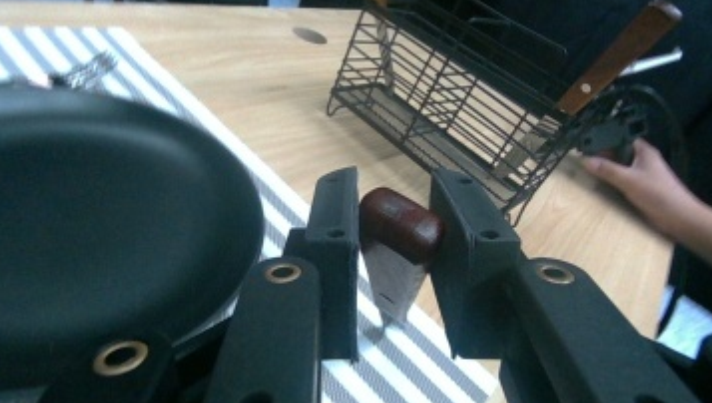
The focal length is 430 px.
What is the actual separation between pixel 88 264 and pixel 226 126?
17.6 cm

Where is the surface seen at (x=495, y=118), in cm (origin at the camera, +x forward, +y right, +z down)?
(61.4, 19.8, -11.8)

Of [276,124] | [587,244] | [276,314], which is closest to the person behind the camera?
[276,314]

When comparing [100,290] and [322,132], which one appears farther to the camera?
[322,132]

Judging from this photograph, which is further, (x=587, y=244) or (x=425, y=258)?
(x=587, y=244)

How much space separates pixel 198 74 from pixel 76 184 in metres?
0.194

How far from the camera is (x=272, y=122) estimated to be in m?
0.400

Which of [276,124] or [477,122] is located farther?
[477,122]

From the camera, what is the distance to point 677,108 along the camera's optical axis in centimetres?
116.4

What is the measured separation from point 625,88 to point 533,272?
52.4 cm

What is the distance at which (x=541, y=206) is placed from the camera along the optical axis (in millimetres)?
466

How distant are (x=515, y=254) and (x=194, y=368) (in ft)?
0.182

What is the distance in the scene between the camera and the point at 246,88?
43.0 cm

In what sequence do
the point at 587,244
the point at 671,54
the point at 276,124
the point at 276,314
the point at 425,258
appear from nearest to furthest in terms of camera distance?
1. the point at 276,314
2. the point at 425,258
3. the point at 276,124
4. the point at 587,244
5. the point at 671,54

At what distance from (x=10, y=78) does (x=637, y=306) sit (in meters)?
0.547

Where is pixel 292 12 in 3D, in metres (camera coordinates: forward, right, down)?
(0.640, -0.096, -0.282)

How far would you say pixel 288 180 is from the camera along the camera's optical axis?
346mm

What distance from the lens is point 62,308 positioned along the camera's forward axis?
20.5 centimetres

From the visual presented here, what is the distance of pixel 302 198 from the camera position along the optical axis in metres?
0.335

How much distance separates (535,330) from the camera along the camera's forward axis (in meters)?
0.064

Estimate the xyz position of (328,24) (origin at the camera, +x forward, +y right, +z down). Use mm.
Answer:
(657, -43, -271)

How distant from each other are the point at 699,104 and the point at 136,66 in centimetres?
133.7

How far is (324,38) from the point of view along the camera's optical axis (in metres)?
0.603
